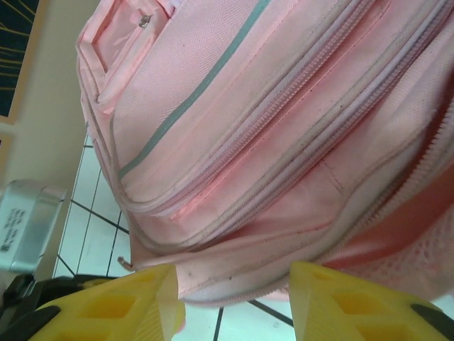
move to the pink fabric near (x=269, y=142) in tool frame (inches): right: 0.8, up: 0.8 and forward: 2.9
